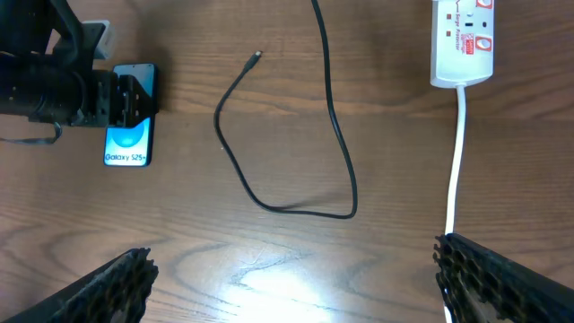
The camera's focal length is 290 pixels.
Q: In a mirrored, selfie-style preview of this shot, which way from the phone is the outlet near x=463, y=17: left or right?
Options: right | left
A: left
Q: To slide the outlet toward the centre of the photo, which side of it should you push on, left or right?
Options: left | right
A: right
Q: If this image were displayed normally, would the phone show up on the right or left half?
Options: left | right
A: left
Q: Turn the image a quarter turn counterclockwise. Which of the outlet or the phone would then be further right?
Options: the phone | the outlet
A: the phone
